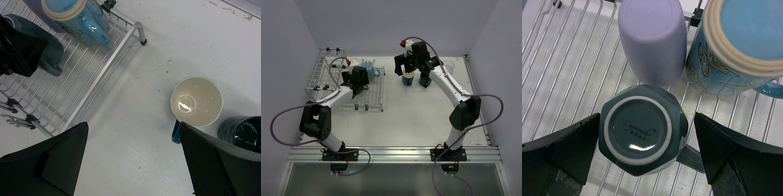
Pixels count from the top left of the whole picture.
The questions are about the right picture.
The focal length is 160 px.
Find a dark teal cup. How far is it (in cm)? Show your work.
Location: (640, 134)
Edges: (643, 84), (643, 175)
Size in pixels = 175 - 84 = 91 px
Physical size ≈ 6.3 cm
Depth = focal length * physical size / size in pixels = 160 * 6.3 / 91 = 11.1 cm
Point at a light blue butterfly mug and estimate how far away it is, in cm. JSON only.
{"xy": [738, 45], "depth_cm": 10.7}
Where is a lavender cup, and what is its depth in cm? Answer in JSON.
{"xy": [653, 38], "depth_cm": 12.3}
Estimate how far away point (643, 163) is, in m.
0.104
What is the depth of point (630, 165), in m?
0.106
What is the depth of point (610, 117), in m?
0.110
